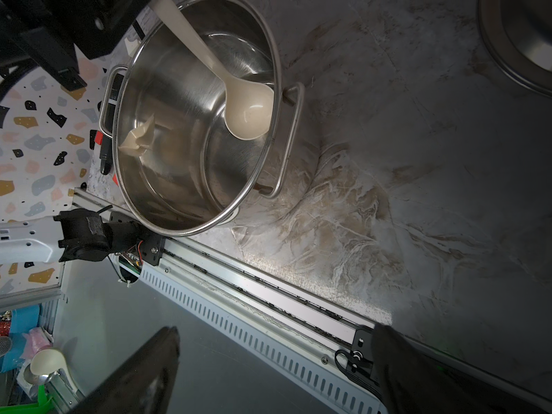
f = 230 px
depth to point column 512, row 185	0.261 meters.
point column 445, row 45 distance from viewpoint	0.296 meters.
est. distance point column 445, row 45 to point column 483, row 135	0.120 meters.
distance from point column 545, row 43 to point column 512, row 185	0.145 meters.
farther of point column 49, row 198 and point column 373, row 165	Point column 49, row 198.
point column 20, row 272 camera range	0.633 meters.
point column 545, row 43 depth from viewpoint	0.248 meters.
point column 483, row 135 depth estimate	0.275 meters.
